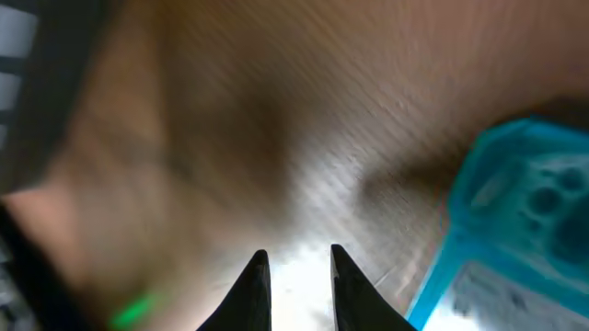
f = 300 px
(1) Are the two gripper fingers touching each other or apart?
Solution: The fingers are apart, with a gap between their tips.
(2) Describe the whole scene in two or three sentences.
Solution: A blurry close view looks down on a brown surface with a bright, whitish glare near the bottom. A blue object with holes in it sits at the right, and dark objects run along the left edge with a small bright green patch near the bottom. Two dark gripper fingertips reach in from the bottom edge.
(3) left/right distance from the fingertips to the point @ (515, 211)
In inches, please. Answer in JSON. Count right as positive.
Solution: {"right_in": 3}
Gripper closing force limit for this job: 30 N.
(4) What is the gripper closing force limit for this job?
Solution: 30 N
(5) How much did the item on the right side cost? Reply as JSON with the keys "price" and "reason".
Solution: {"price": null, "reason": "The photo does not show what it cost, so I can't tell."}
